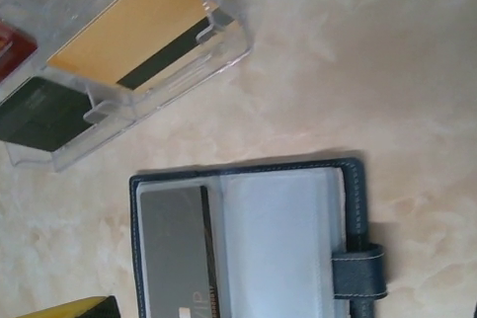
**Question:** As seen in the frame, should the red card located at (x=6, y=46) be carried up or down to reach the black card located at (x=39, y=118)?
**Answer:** down

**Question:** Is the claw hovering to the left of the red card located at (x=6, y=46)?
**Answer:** no

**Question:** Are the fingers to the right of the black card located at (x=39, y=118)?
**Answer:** yes

